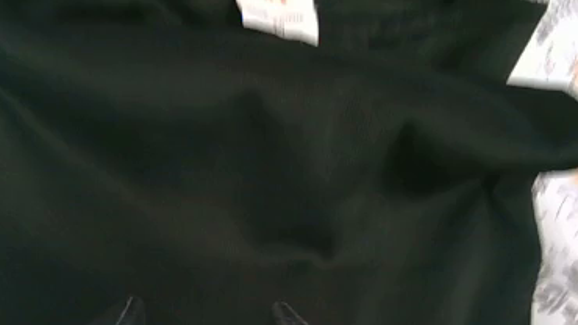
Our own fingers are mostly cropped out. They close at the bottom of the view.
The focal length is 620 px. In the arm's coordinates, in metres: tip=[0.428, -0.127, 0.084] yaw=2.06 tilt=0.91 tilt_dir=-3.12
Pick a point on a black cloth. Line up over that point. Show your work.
Black cloth: at (192, 163)
Spot straight below the gripper: (140, 290)
Gap right in the image ≈ 0.013 m
Gap up in the image ≈ 0.037 m
Image right, in the arm's axes = (cos(yaw), sin(yaw)) = (cos(2.06), sin(2.06)) = (-0.470, 0.883)
Image up, in the arm's axes = (-sin(yaw), cos(yaw)) = (-0.883, -0.470)
Move = gap right * image right + gap up * image up = 0.013 * (-0.470, 0.883) + 0.037 * (-0.883, -0.470) = (-0.039, -0.006) m
New position = tip + move = (0.428, -0.127) + (-0.039, -0.006) = (0.389, -0.133) m
Distance to move = sqrt((-0.039)^2 + (-0.006)^2) = 0.039 m
Lined up before the move (within 0.02 m)? 0.039 >= 0.02, so no
